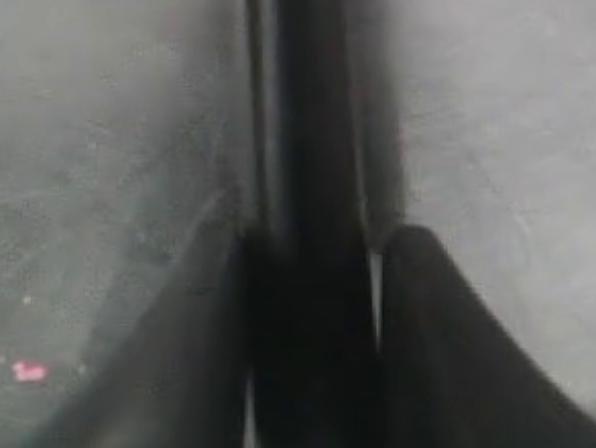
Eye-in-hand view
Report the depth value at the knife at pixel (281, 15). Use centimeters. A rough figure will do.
About 10 centimeters from the camera.
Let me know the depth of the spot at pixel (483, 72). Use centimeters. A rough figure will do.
Looks like 12 centimeters.
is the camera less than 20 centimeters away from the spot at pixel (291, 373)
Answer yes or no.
yes
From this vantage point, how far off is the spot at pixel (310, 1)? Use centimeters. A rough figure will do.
10 centimeters.
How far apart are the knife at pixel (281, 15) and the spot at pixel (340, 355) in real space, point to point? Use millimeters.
About 37 millimeters, straight-line.
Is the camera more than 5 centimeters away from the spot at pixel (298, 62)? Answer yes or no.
yes
